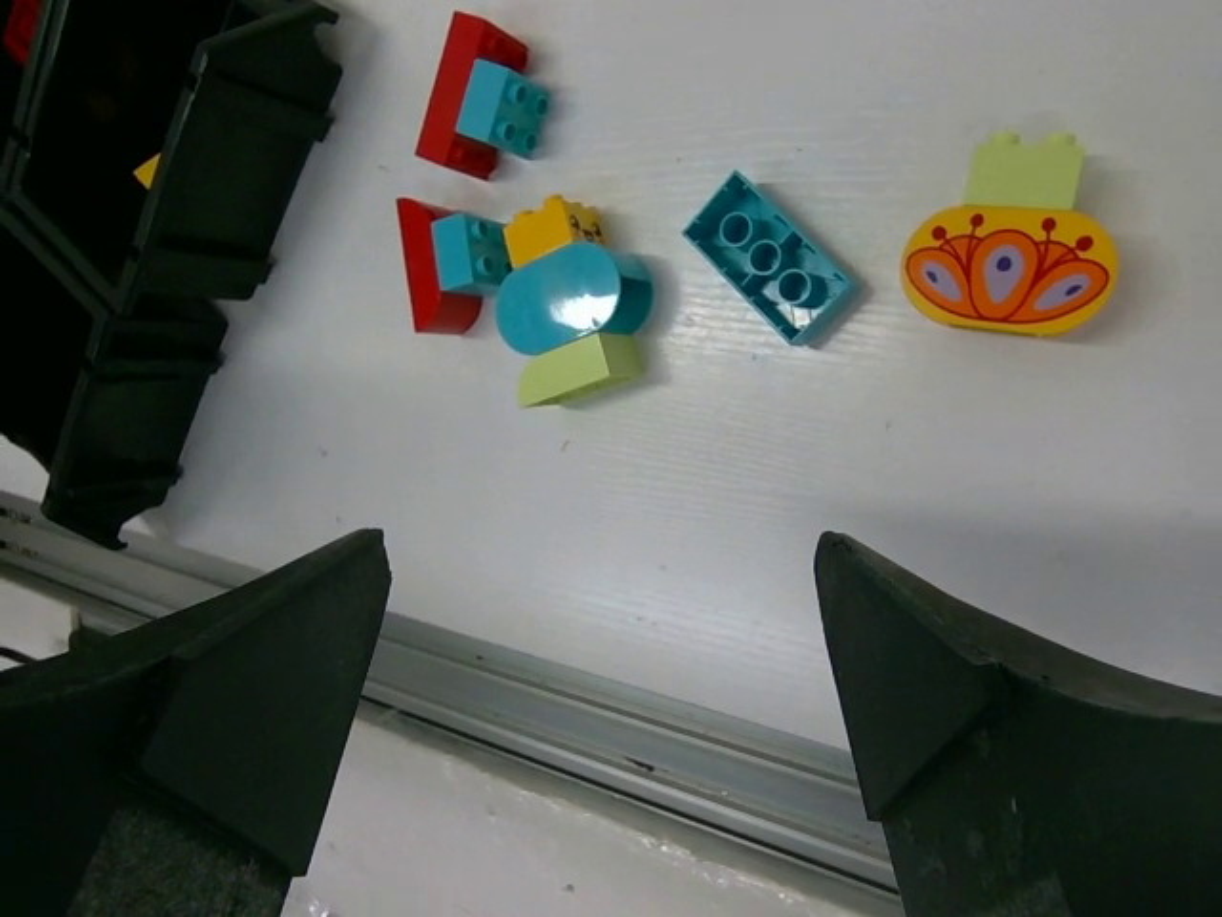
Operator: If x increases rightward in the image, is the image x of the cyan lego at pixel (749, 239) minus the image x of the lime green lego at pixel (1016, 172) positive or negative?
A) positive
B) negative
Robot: B
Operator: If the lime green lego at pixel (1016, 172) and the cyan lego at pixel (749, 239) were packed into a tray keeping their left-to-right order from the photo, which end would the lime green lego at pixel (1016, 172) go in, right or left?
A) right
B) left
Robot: A
